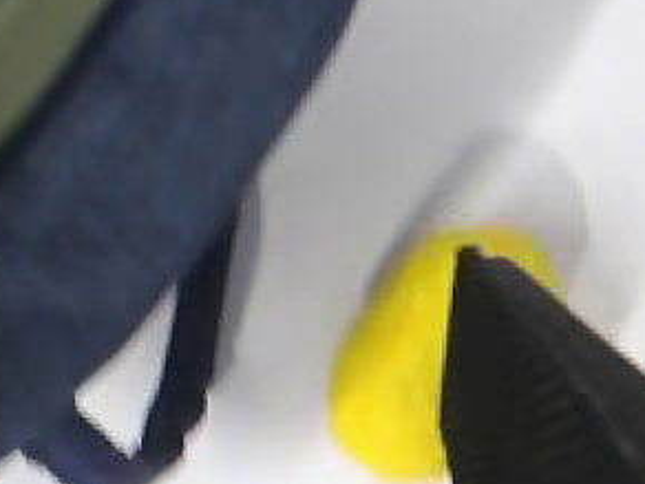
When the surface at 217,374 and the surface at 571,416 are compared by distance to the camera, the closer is the surface at 571,416.
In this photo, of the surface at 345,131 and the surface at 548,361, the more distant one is the surface at 345,131.
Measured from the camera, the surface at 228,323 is 0.307 m away.
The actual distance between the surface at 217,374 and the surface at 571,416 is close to 0.225 m.
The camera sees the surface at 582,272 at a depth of 0.269 m.
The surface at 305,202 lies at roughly 0.297 m from the camera.
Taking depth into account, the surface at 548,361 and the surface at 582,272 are 0.177 m apart.
